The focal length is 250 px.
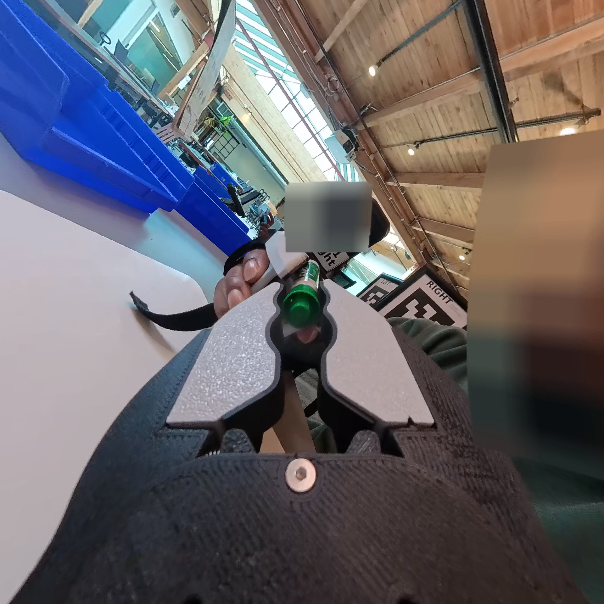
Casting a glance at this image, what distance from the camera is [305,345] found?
371 millimetres

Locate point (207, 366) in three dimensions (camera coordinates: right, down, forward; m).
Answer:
(-0.029, 0.020, 0.078)

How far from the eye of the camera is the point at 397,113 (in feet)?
11.806

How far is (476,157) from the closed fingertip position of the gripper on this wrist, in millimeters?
4540

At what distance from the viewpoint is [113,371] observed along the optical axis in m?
0.181

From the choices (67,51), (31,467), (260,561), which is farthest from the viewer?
(67,51)

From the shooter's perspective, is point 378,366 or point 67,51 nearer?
point 378,366

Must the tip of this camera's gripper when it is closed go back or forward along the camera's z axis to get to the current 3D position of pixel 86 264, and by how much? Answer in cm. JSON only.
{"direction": "forward", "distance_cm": 9.3}

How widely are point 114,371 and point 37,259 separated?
112 millimetres

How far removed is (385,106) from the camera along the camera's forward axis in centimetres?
408.6

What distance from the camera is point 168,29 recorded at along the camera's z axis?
488.3 centimetres

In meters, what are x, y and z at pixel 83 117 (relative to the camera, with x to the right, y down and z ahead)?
(-0.419, -0.353, 0.486)

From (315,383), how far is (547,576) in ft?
8.685

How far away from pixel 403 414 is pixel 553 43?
3.259 m

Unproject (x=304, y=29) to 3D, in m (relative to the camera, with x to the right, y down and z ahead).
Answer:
(0.047, -4.274, 3.973)

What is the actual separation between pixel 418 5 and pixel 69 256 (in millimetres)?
4106

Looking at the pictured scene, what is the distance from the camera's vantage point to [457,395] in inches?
2.76

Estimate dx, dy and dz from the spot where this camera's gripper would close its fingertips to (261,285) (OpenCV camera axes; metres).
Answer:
(-0.026, -0.002, 0.020)

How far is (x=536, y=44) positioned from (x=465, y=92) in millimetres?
606

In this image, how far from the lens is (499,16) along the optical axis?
7.053 ft

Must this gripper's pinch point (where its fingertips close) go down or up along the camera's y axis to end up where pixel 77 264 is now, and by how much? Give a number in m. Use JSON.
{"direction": "up", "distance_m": 0.025}

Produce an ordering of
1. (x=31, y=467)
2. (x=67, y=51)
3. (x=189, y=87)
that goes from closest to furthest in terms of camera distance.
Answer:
(x=31, y=467), (x=67, y=51), (x=189, y=87)

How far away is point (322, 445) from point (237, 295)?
27.4cm

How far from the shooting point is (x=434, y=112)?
3454 mm

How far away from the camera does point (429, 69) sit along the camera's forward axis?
3.048m

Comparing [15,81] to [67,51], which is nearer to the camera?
[15,81]
